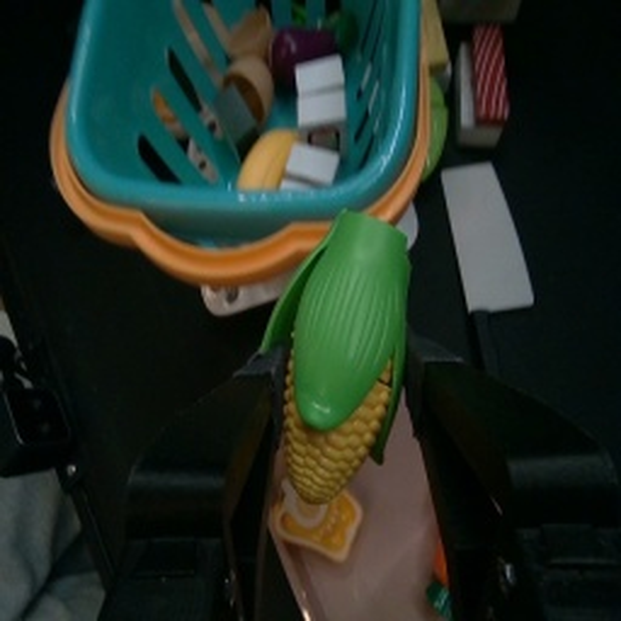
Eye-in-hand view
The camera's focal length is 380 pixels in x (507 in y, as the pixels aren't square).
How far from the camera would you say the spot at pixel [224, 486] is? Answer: 7.5 cm.
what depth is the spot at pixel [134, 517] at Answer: 7.1 cm.
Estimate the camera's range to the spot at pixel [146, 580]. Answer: 6.9 cm.
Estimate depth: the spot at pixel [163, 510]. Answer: 7.1 cm.
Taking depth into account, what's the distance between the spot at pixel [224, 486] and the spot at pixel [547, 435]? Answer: 6.6 cm.
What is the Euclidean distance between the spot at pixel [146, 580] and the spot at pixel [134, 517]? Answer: 0.9 cm.
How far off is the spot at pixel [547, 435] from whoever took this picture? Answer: 7.7 cm.
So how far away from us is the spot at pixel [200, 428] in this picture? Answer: 8.9 cm.
